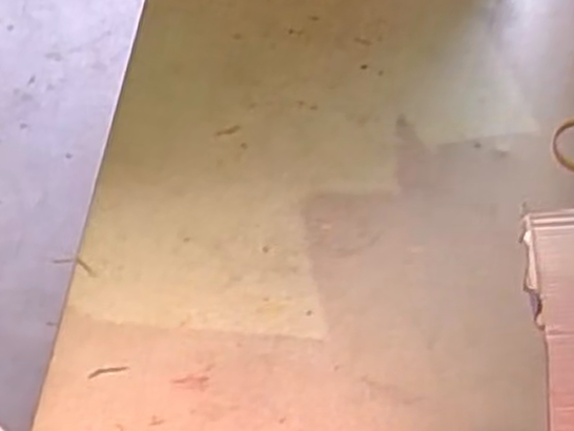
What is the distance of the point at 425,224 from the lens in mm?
717

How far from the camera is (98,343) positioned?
664 millimetres

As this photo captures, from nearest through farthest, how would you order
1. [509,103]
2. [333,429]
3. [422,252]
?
1. [333,429]
2. [422,252]
3. [509,103]

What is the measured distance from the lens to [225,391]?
0.638 meters

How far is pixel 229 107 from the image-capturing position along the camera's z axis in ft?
2.533

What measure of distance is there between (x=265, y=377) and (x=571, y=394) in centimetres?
23.2

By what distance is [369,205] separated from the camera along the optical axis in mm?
722

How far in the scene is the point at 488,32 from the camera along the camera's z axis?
32.44 inches

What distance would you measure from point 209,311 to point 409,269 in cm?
17.1

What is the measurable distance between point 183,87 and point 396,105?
0.201 metres

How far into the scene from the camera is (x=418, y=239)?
70.9 cm

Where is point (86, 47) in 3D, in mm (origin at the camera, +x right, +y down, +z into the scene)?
(-414, -347, 1761)

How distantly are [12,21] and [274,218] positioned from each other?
1.249 meters

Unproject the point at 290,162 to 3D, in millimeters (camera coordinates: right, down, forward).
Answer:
(4, -48, 748)

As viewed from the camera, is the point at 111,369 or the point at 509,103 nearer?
the point at 111,369

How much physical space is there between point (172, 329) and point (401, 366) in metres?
0.185

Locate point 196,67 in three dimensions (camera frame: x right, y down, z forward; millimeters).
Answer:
(-86, -141, 803)

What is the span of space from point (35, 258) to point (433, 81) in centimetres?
94.9

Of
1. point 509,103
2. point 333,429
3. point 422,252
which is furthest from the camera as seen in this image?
point 509,103

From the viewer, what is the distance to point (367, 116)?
0.772 m

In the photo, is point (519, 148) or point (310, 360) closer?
point (310, 360)

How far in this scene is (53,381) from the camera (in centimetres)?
64.7

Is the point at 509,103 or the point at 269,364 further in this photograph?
the point at 509,103
